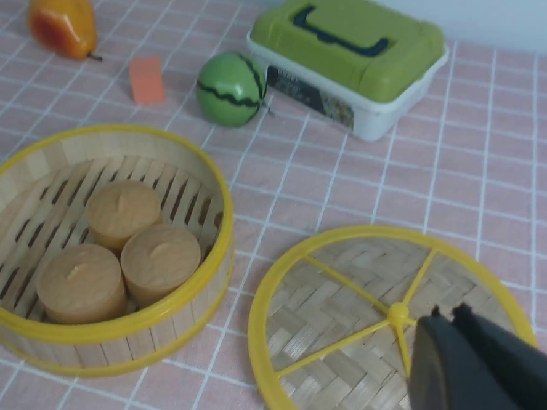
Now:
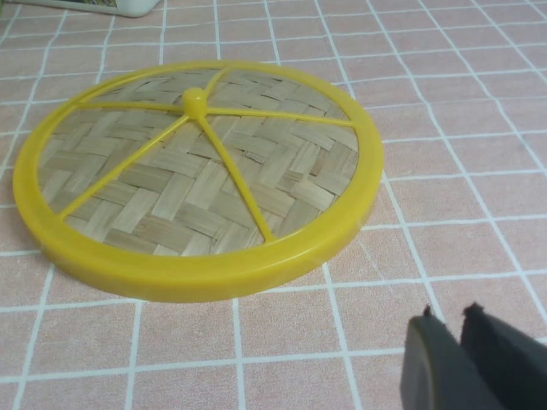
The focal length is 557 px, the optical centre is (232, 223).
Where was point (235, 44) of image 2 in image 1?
[446, 206]
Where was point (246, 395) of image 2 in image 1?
out of view
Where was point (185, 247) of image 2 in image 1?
out of view
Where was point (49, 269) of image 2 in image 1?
[260, 409]
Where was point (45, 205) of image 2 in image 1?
[268, 359]
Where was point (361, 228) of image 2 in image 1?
out of view
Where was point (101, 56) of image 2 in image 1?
[329, 185]
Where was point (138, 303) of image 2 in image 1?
out of view
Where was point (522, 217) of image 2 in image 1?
out of view
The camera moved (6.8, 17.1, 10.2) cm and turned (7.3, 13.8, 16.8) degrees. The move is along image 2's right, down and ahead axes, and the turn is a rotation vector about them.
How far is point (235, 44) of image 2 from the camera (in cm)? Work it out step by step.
In image 1: (446, 206)
Lens distortion: small
With the camera's turn undone = (446, 206) rotated by (-7.3, -13.8, -16.8) degrees = (301, 237)
Disparity in y = 237 − 44 = 193 px
Pixels from centre = 237 − 223 = 14 px
Depth = (focal length × move down − pixels from centre × move ahead) / disparity = (557 × 17.1 − 14 × 10.2) / 193 = (9524.7 − 142.8) / 193 = 9381.9 / 193 = 48.6 cm
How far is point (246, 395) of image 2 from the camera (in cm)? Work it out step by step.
In image 1: out of view, so can't triangulate
Depth by eye ≈ 24.1 cm
